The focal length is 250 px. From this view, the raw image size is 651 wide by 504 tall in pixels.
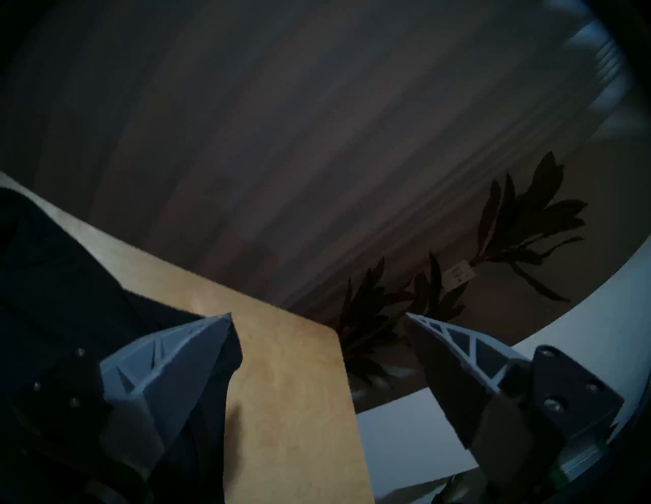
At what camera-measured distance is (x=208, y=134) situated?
27.46 inches

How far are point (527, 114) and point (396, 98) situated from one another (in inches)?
22.12

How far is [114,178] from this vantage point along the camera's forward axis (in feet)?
2.372

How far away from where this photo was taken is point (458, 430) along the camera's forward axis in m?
0.068

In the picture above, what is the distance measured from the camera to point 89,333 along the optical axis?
20.5cm

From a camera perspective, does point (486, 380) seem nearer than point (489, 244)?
Yes

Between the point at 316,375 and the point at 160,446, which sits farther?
the point at 316,375

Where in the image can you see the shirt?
(52, 274)

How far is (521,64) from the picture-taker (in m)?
0.643

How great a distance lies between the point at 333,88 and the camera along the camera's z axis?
65.6 cm

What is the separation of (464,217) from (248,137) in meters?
0.981

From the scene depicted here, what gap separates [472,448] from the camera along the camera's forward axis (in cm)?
6.0

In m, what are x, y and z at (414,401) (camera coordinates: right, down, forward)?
(0.231, 0.374, 0.572)

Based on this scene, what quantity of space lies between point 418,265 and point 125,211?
1.315 m

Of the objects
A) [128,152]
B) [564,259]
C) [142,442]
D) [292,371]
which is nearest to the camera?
[142,442]

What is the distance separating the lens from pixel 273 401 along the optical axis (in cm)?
33.3

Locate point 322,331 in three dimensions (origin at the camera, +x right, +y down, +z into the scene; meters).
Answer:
(0.002, 0.171, 0.519)

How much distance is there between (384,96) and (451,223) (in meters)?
0.678
